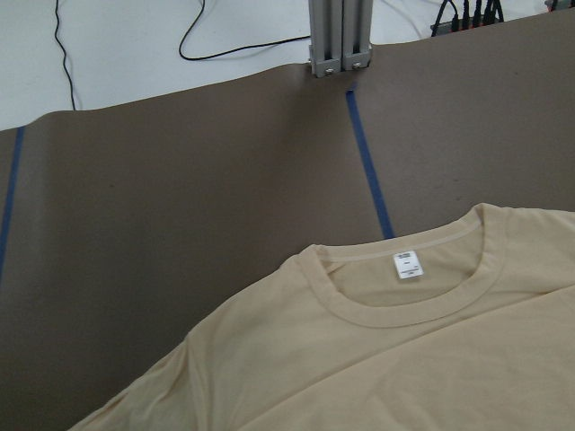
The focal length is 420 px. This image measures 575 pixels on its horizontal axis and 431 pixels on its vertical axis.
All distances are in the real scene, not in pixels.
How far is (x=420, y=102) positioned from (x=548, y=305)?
0.240 metres

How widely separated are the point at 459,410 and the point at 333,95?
0.338 m

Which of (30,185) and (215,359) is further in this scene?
(30,185)

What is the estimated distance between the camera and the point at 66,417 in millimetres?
360

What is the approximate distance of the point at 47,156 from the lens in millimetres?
488

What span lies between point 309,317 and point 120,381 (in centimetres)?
17.7

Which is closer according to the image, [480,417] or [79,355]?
[480,417]

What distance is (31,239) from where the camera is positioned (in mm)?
442

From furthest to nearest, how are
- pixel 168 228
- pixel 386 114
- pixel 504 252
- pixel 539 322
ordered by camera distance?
pixel 386 114, pixel 168 228, pixel 504 252, pixel 539 322

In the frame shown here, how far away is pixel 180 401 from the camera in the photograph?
1.150ft

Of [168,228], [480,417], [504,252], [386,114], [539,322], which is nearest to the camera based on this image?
[480,417]

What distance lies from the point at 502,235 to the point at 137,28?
66.8 cm

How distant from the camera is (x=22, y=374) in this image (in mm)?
381

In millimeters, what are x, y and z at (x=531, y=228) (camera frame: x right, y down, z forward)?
(225, 13, 384)

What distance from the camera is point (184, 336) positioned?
380 mm

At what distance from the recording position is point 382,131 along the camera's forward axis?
0.449m

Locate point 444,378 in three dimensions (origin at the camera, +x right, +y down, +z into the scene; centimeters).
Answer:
(12.7, 13.4, 33.9)

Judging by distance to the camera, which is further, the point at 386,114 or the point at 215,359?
the point at 386,114

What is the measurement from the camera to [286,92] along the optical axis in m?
0.488

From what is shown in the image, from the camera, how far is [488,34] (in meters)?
0.489

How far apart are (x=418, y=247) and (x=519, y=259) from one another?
0.088 metres

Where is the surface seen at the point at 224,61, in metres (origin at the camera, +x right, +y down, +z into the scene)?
(-0.103, -0.244, 0.665)

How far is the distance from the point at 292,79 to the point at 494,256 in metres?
0.294
